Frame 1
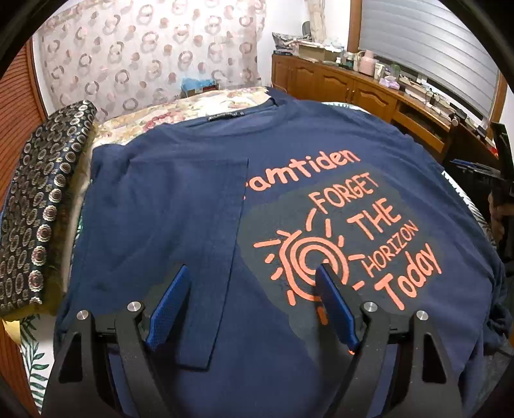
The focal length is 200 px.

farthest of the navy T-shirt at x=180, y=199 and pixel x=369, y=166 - Pixel x=369, y=166.
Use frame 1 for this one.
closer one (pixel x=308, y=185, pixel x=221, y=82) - Pixel x=308, y=185.
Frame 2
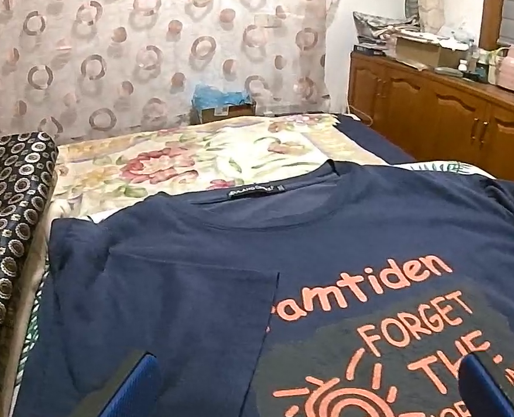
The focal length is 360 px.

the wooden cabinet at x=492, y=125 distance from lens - 1231 millimetres.
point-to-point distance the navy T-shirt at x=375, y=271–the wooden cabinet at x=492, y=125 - 1360 millimetres.
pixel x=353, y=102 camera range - 2225 millimetres.
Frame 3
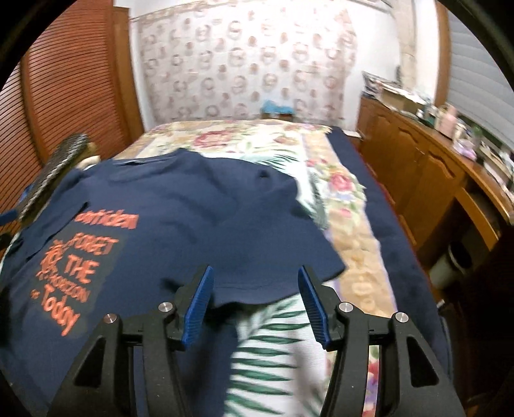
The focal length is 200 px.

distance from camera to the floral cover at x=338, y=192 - 655 millimetres.
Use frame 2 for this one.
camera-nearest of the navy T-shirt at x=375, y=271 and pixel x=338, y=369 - Pixel x=338, y=369.
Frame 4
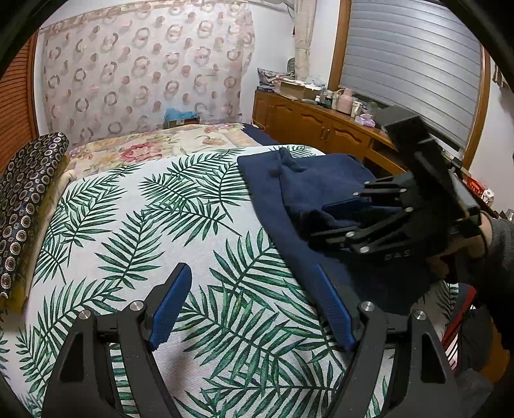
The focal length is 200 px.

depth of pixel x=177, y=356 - 107 millimetres.
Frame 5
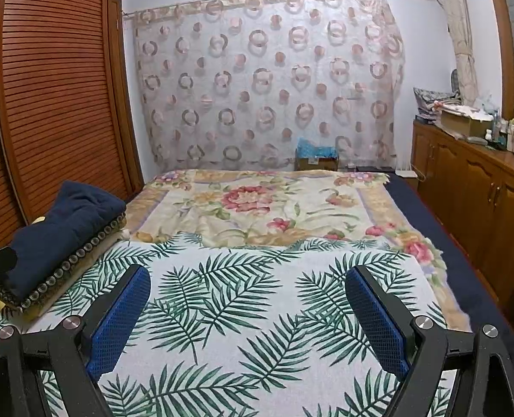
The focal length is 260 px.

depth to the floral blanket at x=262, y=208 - 1050 millimetres.
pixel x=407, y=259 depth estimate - 359 millimetres.
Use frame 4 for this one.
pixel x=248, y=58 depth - 1611 millimetres.
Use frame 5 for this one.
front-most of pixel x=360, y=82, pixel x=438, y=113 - Pixel x=438, y=113.
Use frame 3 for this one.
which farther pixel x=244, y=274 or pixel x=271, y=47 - Pixel x=271, y=47.
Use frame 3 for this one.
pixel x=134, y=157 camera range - 923 millimetres.
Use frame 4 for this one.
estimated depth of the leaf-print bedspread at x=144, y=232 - 188 millimetres.
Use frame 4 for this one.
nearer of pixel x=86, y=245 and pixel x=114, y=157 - Pixel x=86, y=245.
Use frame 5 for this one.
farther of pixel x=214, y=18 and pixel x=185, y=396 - Pixel x=214, y=18.
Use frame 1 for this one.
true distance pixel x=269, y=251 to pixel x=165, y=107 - 1186 millimetres.
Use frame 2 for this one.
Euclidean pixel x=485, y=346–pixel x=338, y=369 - 102 millimetres.
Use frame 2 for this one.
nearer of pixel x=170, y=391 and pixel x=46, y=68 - Pixel x=170, y=391.
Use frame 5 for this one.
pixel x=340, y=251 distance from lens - 390 millimetres.
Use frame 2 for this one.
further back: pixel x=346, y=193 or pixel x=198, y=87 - Pixel x=198, y=87.
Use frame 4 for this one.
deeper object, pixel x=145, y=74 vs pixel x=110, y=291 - Pixel x=145, y=74.
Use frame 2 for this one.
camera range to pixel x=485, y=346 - 188 millimetres.
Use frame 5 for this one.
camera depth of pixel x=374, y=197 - 1087 millimetres.
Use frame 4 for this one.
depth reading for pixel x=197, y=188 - 261 millimetres.
